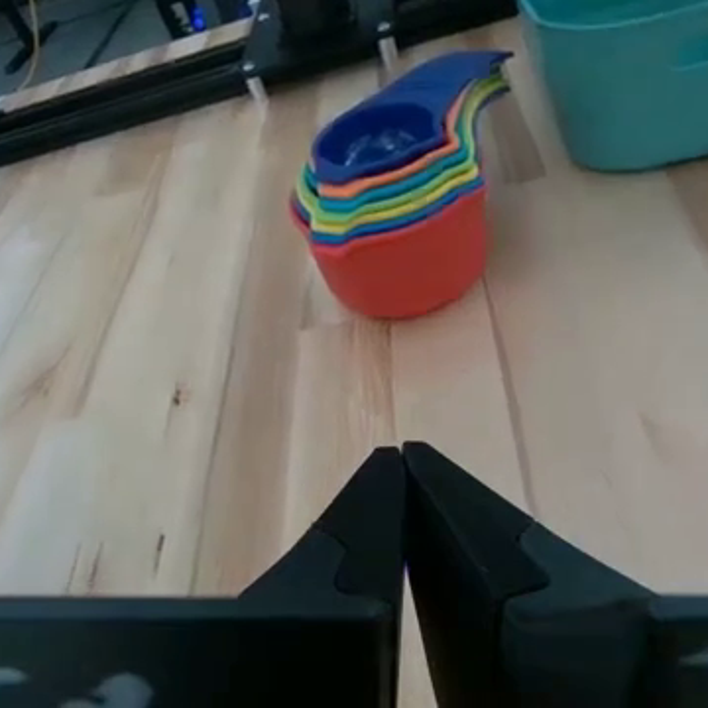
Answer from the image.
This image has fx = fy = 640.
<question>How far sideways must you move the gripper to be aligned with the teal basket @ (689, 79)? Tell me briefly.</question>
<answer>For the teal basket @ (689, 79): 13.5cm to the right.</answer>
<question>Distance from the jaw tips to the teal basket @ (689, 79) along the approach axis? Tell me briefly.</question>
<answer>19.1cm more.</answer>
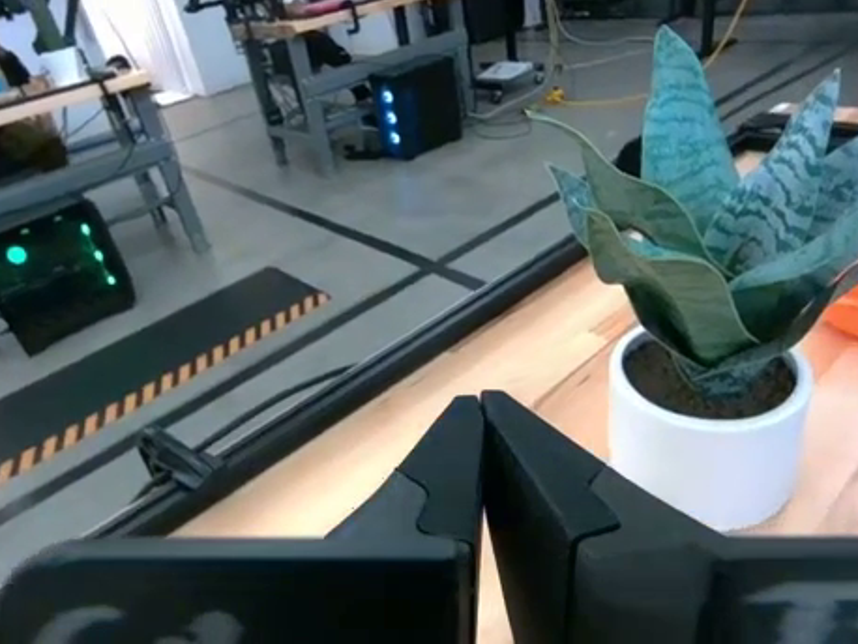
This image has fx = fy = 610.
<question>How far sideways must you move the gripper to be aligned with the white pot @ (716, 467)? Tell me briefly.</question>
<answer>For the white pot @ (716, 467): 13.2cm to the right.</answer>
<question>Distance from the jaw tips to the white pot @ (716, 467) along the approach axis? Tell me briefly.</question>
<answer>15.2cm more.</answer>
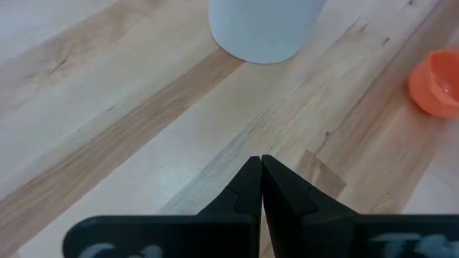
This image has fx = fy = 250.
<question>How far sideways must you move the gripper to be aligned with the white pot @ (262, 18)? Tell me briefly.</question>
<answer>For the white pot @ (262, 18): 0.8cm to the right.</answer>
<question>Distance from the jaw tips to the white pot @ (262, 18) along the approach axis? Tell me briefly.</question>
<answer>9.6cm more.</answer>
